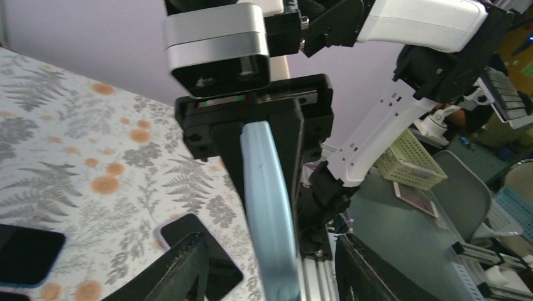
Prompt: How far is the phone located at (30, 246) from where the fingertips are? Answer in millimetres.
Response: 402mm

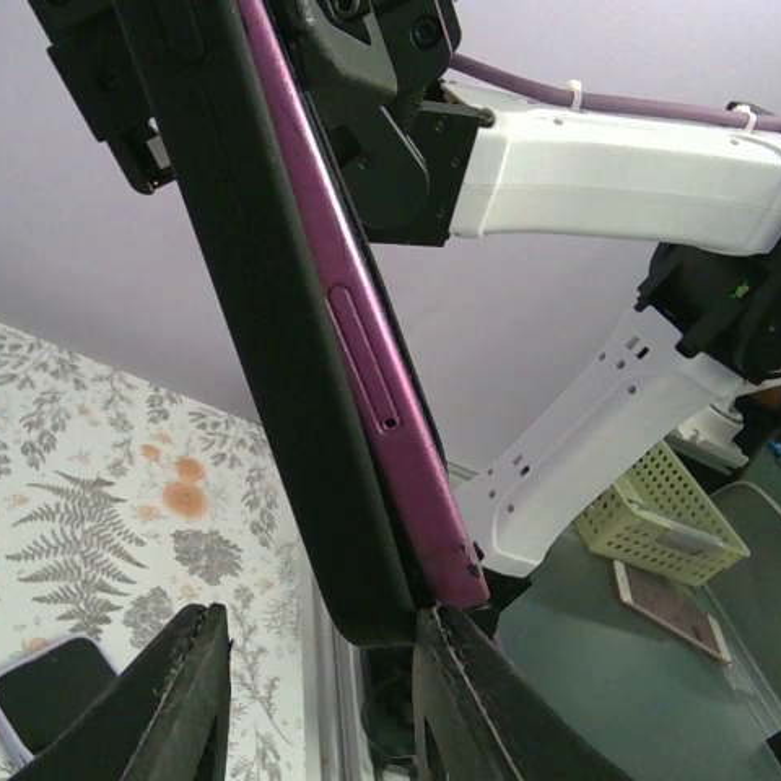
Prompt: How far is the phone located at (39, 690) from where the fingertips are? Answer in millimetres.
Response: 382mm

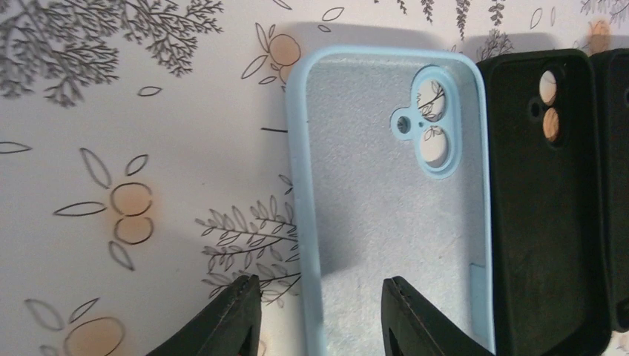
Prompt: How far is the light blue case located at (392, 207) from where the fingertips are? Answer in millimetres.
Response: 43mm

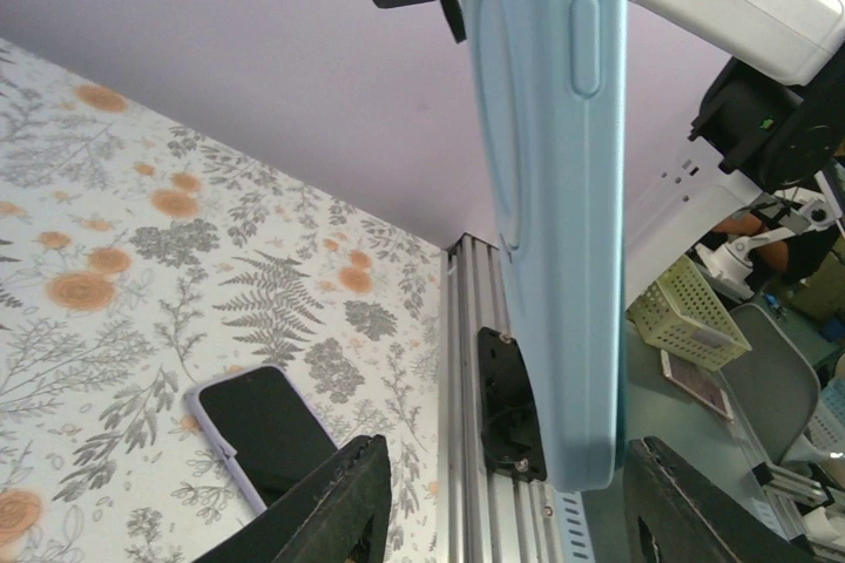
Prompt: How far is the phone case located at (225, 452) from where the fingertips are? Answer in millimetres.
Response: 339mm

